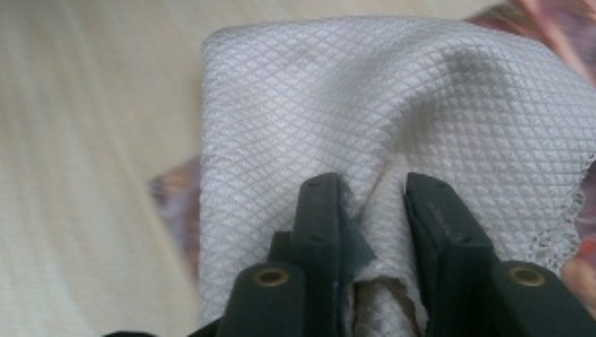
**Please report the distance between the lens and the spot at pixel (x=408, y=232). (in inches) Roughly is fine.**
3 inches, roughly.

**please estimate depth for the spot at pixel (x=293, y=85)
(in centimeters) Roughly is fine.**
10 centimeters or so.

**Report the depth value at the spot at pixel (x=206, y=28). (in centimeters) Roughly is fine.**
Looks like 15 centimeters.

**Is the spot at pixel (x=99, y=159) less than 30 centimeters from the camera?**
yes

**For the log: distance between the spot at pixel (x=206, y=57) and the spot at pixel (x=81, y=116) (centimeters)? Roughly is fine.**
That's roughly 5 centimeters.

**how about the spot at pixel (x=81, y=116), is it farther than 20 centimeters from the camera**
no

